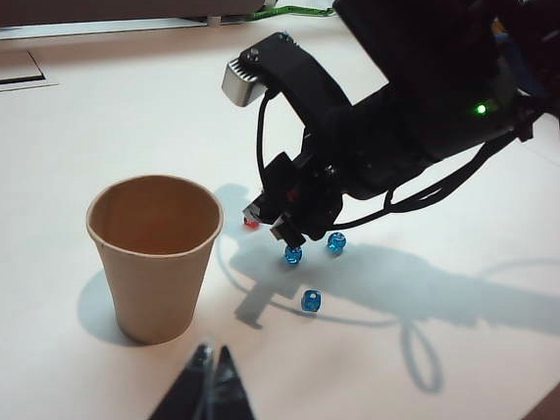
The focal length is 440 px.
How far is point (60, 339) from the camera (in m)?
0.29
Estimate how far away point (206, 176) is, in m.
0.45
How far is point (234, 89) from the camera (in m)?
0.28
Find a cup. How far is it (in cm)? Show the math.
Pixel: (155, 224)
Edge pixels: (141, 176), (189, 325)
Span in the image = √((189 − 141)² + (325 − 176)²) = 157 px
Real span ≈ 10.5 cm
Depth = focal length × real span / span in the image = 440 × 10.5 / 157 = 29.4 cm
